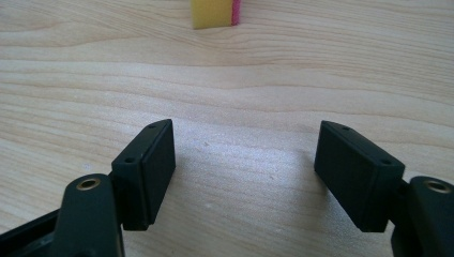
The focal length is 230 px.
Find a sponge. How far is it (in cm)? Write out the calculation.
Location: (214, 13)
Opposite edges: (192, 14), (239, 14)
Span in the image = 239 - 192 = 47 px
Physical span: about 2.9 cm
Depth = focal length * physical span / span in the image = 230 * 2.9 / 47 = 14.2 cm
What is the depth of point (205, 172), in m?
0.11
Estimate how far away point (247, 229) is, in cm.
9.6
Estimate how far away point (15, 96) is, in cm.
12.6
